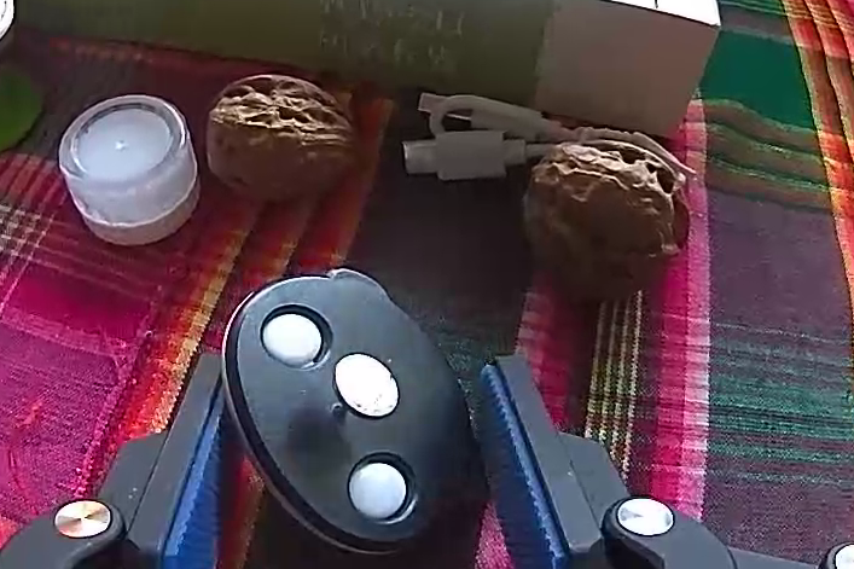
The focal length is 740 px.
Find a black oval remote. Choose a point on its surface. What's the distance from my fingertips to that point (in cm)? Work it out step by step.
Where the fingertips would meet: pixel (360, 395), depth ≈ 12.9 cm
Black oval remote: pixel (342, 396), depth ≈ 10.9 cm
Forward = object depth - fingertip depth = 10.9 - 12.9 = -2.0 cm
Right of the fingertips ≈ -0.3 cm
Down from the fingertips ≈ -0.6 cm
Total distance = √(forward² + right² + down²) = √((-2.0)² + (-0.3)² + (-0.6)²) = 2.1 cm
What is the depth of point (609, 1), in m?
0.144
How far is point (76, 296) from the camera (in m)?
0.141
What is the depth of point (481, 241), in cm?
15.0
